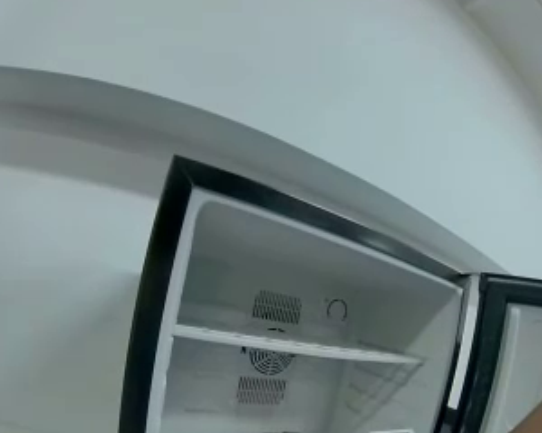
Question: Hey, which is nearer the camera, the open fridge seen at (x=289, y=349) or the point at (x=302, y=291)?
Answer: the open fridge seen at (x=289, y=349)

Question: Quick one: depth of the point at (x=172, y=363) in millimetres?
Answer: 355 mm

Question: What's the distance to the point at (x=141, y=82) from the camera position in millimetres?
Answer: 491 mm

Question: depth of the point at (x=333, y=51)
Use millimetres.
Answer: 701 mm

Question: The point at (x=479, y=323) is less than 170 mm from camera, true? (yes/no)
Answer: no

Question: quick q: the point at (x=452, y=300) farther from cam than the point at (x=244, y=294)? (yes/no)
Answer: no

